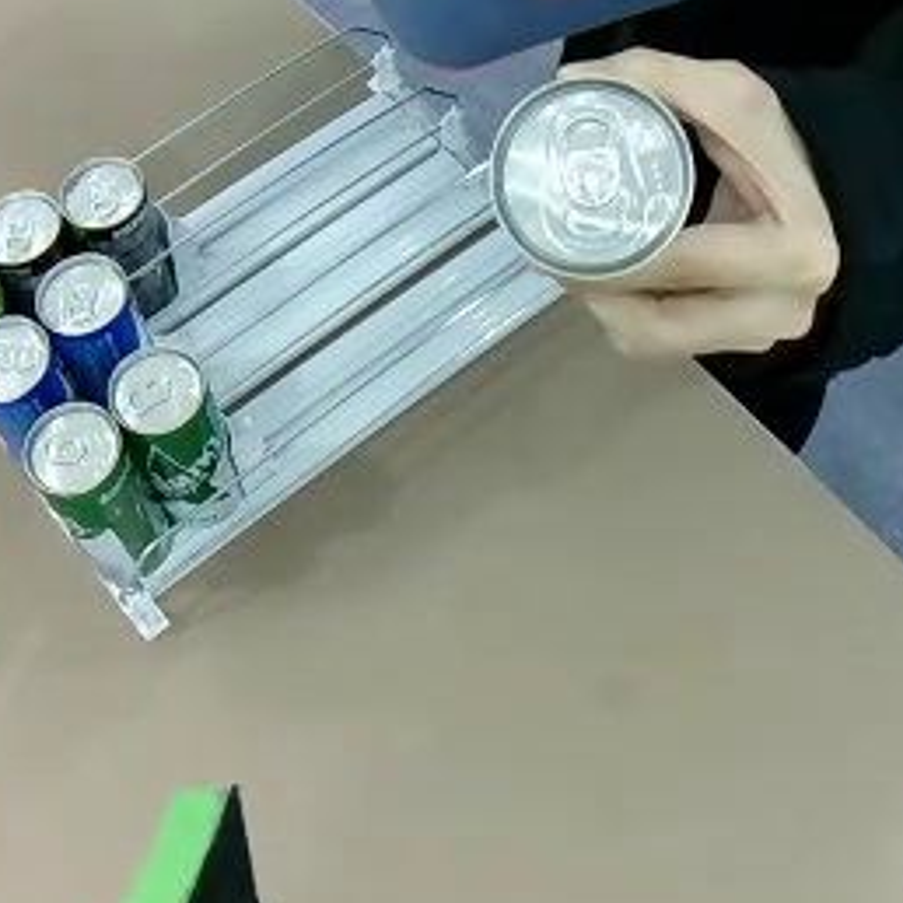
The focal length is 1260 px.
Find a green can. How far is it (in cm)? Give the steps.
Position in the image: (166, 411)
Edges: (133, 457), (222, 415)
Apparent span = √((222 - 133)² + (457 - 415)²) = 98 px
True span ≈ 5.2 cm
Distance = focal length × true span / apparent span = 1260 × 5.2 / 98 = 66.9 cm
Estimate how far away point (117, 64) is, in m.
0.89
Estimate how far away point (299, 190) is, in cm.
83.7
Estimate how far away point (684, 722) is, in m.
0.71
